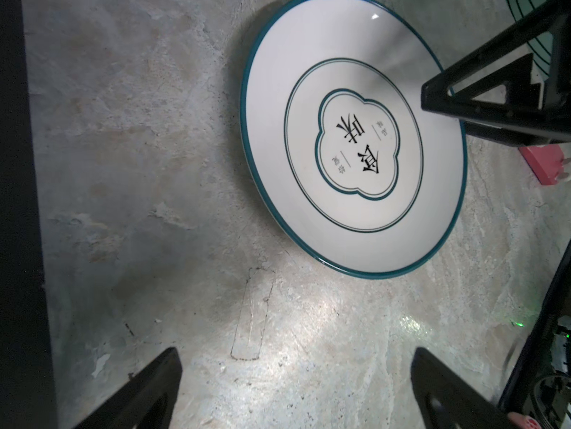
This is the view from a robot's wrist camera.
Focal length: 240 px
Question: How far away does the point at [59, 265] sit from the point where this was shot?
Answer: 0.128 m

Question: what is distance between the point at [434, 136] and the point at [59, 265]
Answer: 0.283 m

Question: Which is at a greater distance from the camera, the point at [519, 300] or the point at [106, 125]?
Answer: The point at [519, 300]

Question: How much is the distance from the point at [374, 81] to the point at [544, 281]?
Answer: 0.301 m

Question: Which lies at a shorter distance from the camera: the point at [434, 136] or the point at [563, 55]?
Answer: The point at [563, 55]

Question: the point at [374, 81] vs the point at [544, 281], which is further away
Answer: The point at [544, 281]

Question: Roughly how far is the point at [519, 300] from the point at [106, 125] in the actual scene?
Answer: 0.400 m

